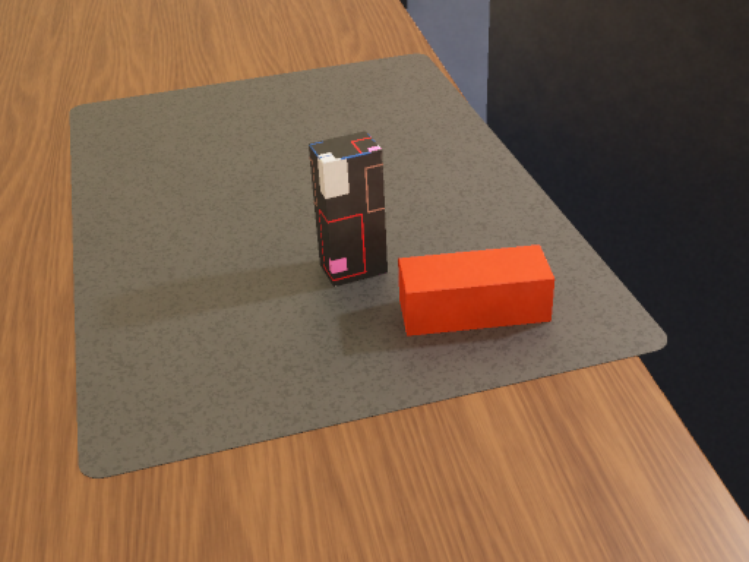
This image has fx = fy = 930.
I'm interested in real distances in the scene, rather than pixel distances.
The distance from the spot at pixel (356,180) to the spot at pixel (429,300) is 111mm.
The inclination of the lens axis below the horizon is 36°.
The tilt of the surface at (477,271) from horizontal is 0°.
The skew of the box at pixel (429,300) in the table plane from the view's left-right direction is 6°.
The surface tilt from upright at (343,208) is 0°.
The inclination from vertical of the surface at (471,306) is 0°.
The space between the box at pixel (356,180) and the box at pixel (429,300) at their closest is 39mm.
